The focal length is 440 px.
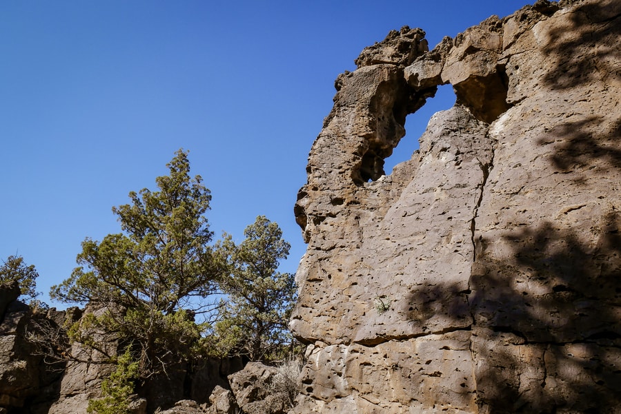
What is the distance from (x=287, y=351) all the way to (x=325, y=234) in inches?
458

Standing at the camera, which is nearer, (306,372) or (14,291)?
(306,372)

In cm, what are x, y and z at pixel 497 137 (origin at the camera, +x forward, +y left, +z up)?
(532, -228, 85)

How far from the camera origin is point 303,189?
6.79 metres

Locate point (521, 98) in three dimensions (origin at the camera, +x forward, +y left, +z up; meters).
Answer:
(5.25, -2.53, 1.30)

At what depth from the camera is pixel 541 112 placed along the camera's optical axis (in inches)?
192

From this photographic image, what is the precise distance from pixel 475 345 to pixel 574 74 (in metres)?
3.21

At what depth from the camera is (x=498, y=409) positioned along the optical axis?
3.47m

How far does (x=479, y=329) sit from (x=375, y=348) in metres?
1.27

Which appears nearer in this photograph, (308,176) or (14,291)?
(308,176)

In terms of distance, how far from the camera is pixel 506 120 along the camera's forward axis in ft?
17.5

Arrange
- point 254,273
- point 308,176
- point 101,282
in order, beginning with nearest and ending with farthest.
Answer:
point 308,176 → point 101,282 → point 254,273

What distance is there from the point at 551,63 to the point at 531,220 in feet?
7.22

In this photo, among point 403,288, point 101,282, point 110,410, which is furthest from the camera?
point 101,282

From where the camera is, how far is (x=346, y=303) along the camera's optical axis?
5.41 meters

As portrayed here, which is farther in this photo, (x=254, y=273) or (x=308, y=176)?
(x=254, y=273)

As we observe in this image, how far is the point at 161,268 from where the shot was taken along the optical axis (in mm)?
14086

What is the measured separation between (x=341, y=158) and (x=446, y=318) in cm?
324

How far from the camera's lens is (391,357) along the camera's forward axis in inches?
177

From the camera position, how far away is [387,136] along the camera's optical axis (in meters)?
7.23

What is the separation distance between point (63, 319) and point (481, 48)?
1484cm

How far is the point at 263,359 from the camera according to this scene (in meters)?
16.6

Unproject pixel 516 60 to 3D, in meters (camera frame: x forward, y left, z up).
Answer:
(5.60, -2.64, 1.88)
